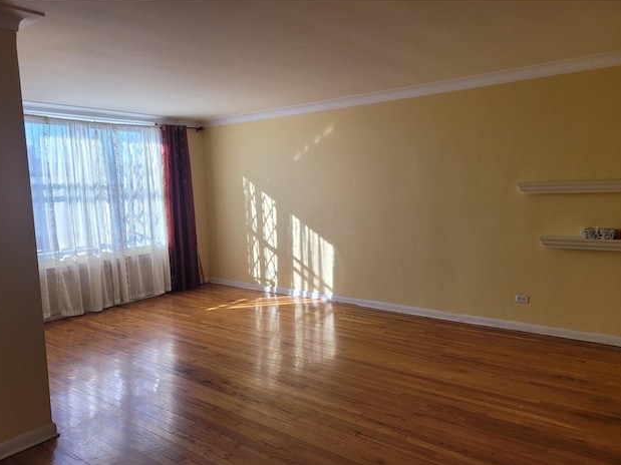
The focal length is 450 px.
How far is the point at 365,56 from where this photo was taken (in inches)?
136

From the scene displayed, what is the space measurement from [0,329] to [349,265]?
3665 millimetres

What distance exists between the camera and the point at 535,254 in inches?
165

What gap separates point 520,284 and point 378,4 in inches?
118

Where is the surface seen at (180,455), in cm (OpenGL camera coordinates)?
(-71, -122, -247)

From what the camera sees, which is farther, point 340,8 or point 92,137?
point 92,137

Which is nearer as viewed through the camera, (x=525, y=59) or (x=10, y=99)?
(x=10, y=99)

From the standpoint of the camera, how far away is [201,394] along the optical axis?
10.5ft

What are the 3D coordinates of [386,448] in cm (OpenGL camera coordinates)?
(42, -119, -250)

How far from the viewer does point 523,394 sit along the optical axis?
308 centimetres

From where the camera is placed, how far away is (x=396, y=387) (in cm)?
323

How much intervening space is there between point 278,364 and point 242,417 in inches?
33.7

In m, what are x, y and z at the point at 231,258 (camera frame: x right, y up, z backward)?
(-1.17, -0.38, -6.67)

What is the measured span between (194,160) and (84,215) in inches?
74.5

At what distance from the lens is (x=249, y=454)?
247 cm

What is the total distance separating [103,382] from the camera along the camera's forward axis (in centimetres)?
344

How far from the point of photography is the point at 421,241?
4.85m

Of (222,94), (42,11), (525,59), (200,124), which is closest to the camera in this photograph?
(42,11)

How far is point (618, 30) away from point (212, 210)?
5276mm

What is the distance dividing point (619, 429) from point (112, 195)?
5412 millimetres

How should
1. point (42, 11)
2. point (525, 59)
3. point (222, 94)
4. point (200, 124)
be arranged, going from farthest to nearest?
point (200, 124), point (222, 94), point (525, 59), point (42, 11)

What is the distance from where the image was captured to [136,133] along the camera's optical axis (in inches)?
231
